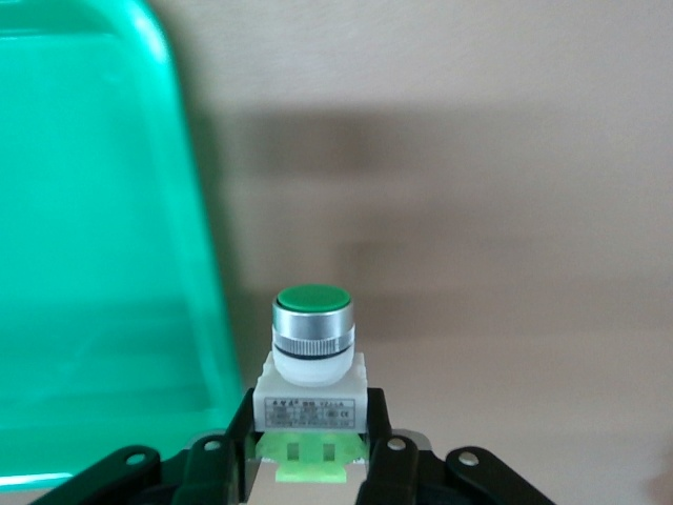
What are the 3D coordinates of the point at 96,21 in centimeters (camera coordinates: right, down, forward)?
(-9.9, -9.6, 16.4)

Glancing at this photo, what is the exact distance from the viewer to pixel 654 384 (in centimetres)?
26.8

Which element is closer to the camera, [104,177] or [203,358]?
[104,177]

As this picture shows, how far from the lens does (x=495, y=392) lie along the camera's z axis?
26.5 centimetres

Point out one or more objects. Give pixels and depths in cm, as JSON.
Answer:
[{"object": "green-capped button", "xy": [311, 364], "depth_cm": 13.1}]

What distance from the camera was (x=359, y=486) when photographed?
0.296m

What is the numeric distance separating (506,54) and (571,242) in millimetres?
106

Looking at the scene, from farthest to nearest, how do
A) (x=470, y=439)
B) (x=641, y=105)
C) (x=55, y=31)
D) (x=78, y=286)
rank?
(x=470, y=439) > (x=78, y=286) > (x=641, y=105) > (x=55, y=31)

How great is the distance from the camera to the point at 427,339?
0.808ft

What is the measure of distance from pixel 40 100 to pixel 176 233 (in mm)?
82

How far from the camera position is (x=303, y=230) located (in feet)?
0.704

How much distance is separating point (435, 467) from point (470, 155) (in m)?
0.146

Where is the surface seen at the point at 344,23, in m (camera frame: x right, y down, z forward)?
(0.002, -0.102, 0.176)

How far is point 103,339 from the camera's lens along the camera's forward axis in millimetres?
236

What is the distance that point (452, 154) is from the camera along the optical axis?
20.1cm

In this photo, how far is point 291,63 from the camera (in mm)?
182

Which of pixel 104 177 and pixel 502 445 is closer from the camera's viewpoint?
pixel 104 177

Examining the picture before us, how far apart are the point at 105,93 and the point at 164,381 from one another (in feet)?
0.542
